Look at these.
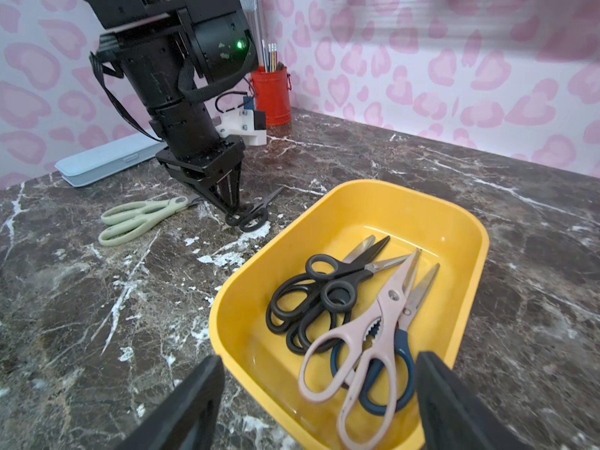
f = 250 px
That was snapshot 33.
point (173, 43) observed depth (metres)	0.243
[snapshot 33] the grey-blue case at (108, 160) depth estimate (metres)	0.499
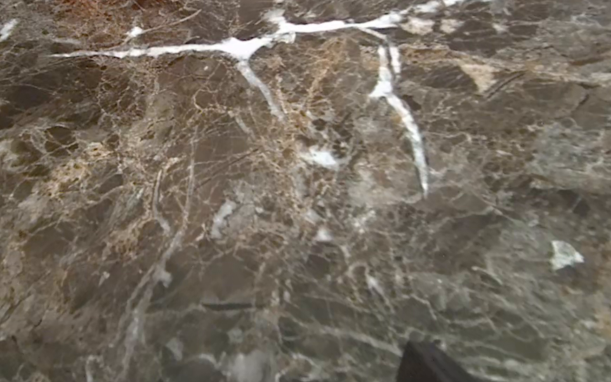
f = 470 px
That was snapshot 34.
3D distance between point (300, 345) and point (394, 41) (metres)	0.136
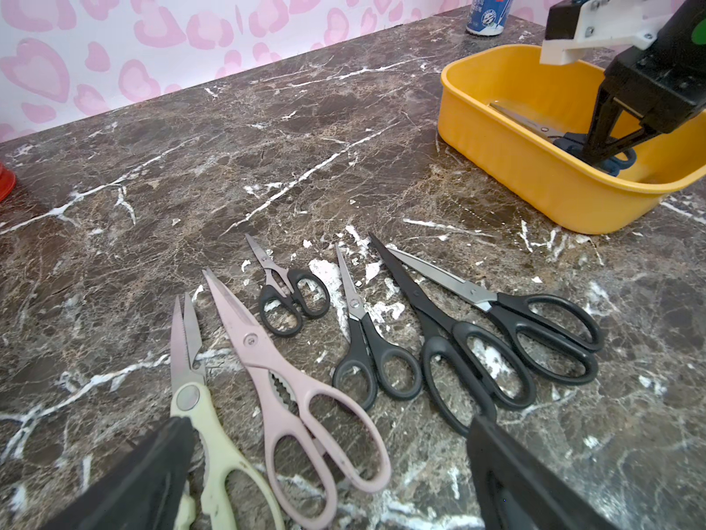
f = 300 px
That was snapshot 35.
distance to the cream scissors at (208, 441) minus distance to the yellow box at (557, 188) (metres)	-0.101
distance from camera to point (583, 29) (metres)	0.284
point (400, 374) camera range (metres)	0.221
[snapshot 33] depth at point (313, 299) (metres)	0.236
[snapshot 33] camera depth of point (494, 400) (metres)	0.183
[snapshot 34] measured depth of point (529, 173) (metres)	0.206
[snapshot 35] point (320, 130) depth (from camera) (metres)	0.398
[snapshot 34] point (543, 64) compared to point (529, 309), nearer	point (529, 309)
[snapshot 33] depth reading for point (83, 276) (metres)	0.318
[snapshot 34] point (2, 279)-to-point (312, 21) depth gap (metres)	0.071
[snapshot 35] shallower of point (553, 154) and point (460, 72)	point (553, 154)
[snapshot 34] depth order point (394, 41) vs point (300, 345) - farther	point (394, 41)
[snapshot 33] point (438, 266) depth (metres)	0.273
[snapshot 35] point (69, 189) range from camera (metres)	0.326
